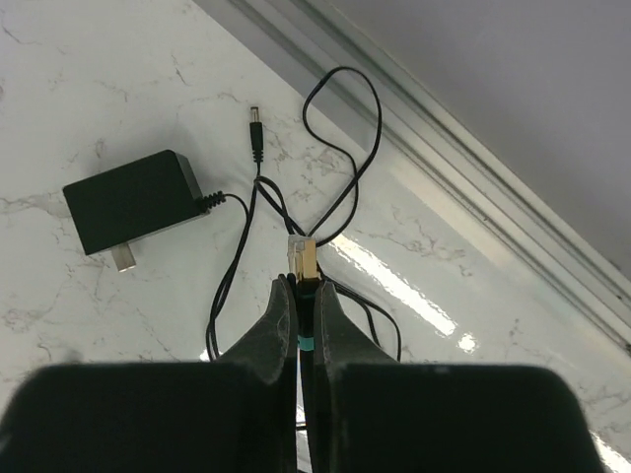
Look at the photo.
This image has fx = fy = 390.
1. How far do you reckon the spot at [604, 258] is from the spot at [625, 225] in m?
distance from the spot at [604, 258] to the spot at [625, 225] is roughly 0.041 m
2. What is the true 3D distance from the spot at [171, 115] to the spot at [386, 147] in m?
The straight-line distance between the spot at [171, 115] and the spot at [386, 147] is 0.146 m.
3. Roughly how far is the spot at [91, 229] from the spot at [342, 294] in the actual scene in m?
The segment joining the spot at [91, 229] and the spot at [342, 294] has a length of 0.162 m.
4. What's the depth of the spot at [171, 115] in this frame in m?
By my estimate, the spot at [171, 115] is 0.251 m from the camera.
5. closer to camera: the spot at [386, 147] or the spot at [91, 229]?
Between the spot at [386, 147] and the spot at [91, 229], the lens is nearest to the spot at [91, 229].
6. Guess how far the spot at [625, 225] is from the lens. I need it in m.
The distance from the camera to the spot at [625, 225] comes out to 0.258 m.
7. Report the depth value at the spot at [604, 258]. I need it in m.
The photo places the spot at [604, 258] at a depth of 0.289 m.
